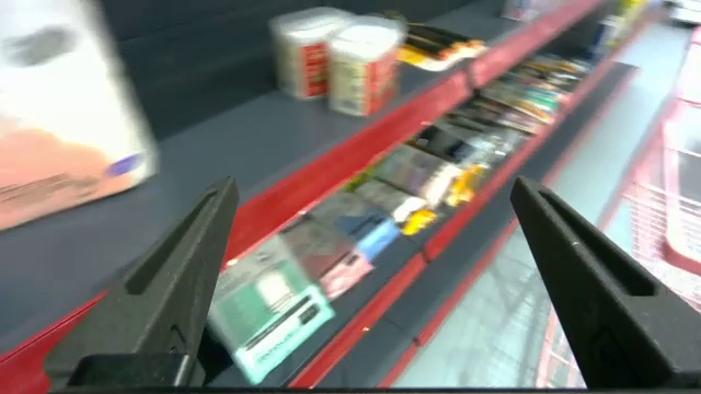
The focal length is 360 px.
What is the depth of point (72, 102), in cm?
25.8
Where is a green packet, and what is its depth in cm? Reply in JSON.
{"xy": [271, 308], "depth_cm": 61.7}
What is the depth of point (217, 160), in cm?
34.3
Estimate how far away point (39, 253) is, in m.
0.27
